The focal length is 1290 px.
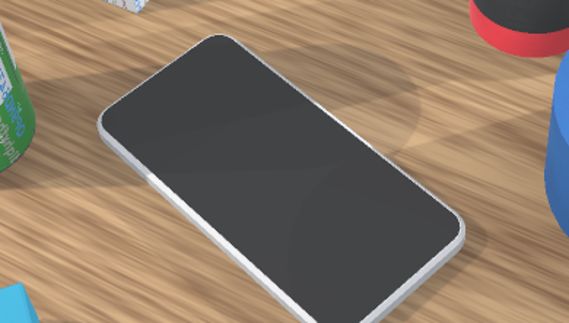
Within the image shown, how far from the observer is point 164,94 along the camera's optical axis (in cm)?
52.8

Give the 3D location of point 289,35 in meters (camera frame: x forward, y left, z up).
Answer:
(0.552, -0.002, 0.054)

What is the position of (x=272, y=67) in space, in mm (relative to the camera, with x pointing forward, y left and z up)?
(533, 5, 39)

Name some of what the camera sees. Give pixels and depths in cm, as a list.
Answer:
- phone (283, 187): 49.4 cm

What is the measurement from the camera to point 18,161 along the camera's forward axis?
524 mm

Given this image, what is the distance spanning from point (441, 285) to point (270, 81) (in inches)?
4.52

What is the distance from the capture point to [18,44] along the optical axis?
56.3cm

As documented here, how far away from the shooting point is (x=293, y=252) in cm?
47.7

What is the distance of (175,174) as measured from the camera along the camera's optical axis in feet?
1.650

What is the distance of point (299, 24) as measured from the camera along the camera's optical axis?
1.823 feet

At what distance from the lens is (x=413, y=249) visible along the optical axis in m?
0.472

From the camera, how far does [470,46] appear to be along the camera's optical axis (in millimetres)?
539
